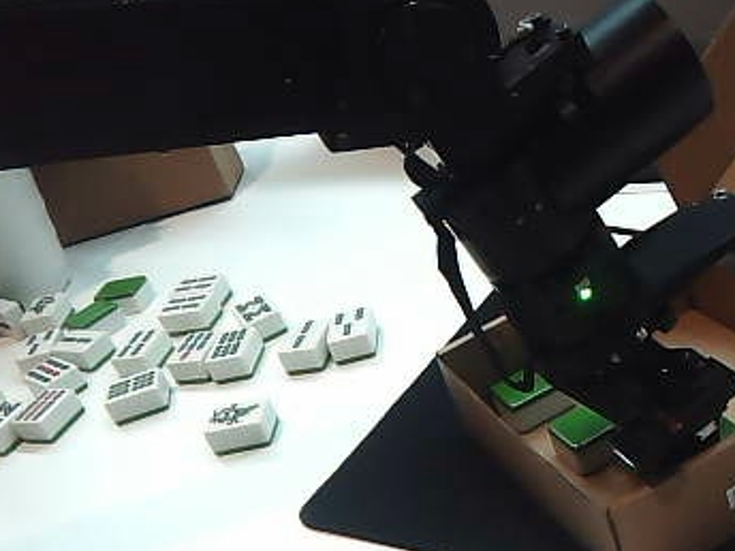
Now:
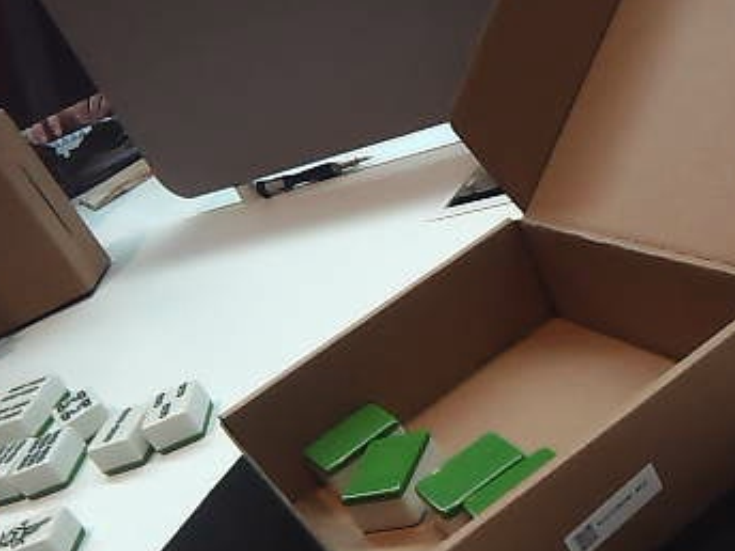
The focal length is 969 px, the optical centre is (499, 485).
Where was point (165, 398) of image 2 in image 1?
[345, 318]
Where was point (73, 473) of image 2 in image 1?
[255, 366]
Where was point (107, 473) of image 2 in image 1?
[291, 372]
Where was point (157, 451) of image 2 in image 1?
[334, 361]
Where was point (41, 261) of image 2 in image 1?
[193, 162]
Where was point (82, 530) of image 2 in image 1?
[277, 418]
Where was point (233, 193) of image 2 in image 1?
hidden
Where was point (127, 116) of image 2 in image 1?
hidden
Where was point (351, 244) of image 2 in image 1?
hidden
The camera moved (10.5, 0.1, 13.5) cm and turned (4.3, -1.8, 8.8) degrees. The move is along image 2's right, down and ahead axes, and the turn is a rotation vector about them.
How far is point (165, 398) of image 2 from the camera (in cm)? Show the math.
In image 1: (345, 318)
Lens distortion: small
Corrected for the turn = (345, 318) rotated by (-4.3, 1.8, -8.8) degrees = (359, 415)
Disparity in x = 359 - 165 = 194 px
Pixels from centre = 359 - 499 = -140 px
Depth = (focal length * move right - pixels from centre * move ahead) / disparity = (969 * 10.5 - (-140) * 13.5) / 194 = (10174.5 - (-1890)) / 194 = 12064.5 / 194 = 62.2 cm
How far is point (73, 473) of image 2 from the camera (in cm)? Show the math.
In image 1: (255, 366)
Lens distortion: small
Corrected for the turn = (255, 366) rotated by (-4.3, 1.8, -8.8) degrees = (279, 475)
Disparity in x = 279 - 73 = 206 px
Pixels from centre = 279 - 499 = -220 px
Depth = (focal length * move right - pixels from centre * move ahead) / disparity = (969 * 10.5 - (-220) * 13.5) / 206 = (10174.5 - (-2970)) / 206 = 13144.5 / 206 = 63.8 cm
